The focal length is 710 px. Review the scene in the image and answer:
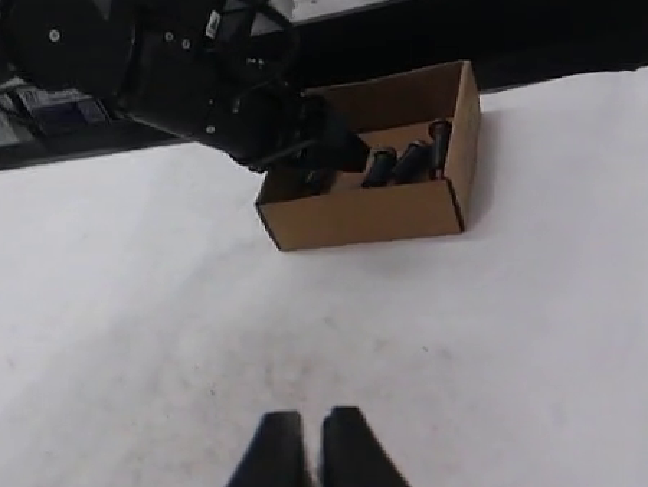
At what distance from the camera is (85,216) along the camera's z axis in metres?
0.729

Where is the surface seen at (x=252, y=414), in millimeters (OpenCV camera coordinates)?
(-47, 113, 466)

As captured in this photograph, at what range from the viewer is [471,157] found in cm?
55.6

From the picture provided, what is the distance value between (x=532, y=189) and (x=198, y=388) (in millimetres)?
283

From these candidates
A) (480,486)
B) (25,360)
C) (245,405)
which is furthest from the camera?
(25,360)

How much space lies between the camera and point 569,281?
456 millimetres

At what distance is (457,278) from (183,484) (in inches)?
8.91

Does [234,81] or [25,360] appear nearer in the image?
[234,81]

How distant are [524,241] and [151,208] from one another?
1.227ft

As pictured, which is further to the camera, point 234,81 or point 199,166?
point 199,166

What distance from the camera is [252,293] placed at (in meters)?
0.553

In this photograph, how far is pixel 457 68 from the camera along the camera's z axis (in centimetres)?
58.8

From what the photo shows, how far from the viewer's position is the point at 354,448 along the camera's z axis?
0.100 meters

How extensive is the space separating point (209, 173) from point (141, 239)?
0.101m

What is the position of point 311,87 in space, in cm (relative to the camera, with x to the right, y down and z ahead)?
(-1.3, -16.5, 74.6)

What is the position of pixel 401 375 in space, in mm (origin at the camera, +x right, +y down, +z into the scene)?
(49, 83, 448)

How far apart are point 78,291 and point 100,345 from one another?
85 mm

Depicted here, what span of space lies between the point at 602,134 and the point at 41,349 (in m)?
0.486

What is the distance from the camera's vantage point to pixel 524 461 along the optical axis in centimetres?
37.9

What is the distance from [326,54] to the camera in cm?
71.3

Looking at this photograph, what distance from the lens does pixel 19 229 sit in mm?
760

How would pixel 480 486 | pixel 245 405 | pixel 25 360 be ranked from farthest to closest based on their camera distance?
pixel 25 360
pixel 245 405
pixel 480 486
